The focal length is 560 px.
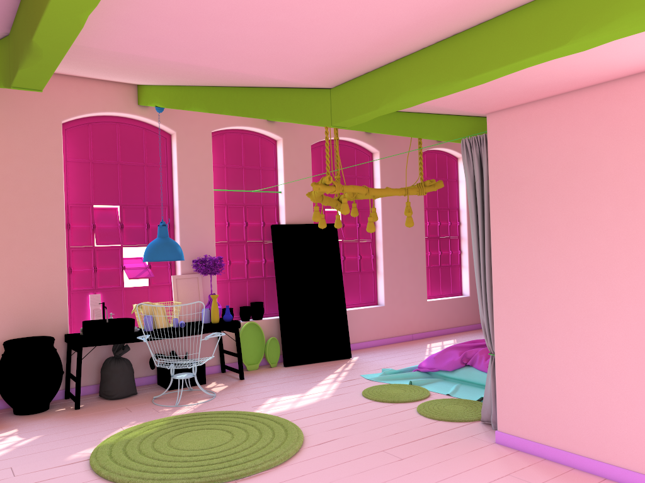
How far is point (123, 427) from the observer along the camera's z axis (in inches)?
228

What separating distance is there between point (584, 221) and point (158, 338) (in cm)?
515

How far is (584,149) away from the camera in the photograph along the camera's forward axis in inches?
167

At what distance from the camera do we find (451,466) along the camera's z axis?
4.46 metres

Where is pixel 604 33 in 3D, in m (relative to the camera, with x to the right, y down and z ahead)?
(1.21, -0.93, 2.40)

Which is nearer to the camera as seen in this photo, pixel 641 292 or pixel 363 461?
pixel 641 292

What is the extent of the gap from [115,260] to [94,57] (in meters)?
4.38

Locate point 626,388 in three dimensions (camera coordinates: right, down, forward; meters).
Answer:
(2.19, 1.01, 4.02)

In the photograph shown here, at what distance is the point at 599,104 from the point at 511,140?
2.58 feet

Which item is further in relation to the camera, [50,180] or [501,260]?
[50,180]

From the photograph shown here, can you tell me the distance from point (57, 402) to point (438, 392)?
4.66 m

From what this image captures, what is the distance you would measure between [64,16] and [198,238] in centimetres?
619

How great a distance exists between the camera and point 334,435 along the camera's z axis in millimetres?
5311

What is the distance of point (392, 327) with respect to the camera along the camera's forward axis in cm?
1027

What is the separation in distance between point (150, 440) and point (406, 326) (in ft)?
20.2

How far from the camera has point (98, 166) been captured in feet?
24.9

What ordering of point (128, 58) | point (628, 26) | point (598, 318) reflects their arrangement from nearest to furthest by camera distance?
1. point (628, 26)
2. point (128, 58)
3. point (598, 318)

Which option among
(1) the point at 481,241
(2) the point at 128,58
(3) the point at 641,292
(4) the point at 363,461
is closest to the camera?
(2) the point at 128,58

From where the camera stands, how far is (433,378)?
7259mm

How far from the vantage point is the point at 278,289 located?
342 inches

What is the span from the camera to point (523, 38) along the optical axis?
2711 mm

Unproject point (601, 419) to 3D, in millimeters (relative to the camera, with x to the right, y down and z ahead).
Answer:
(2088, 1290, 4185)
